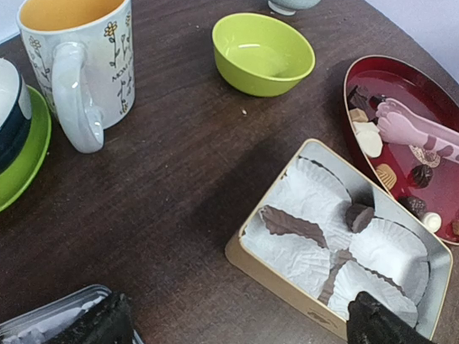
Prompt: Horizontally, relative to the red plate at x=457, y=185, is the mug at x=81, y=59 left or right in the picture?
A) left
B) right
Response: A

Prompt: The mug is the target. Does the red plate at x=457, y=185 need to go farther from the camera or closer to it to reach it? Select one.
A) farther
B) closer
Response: B

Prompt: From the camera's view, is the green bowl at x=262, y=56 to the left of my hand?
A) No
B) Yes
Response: A

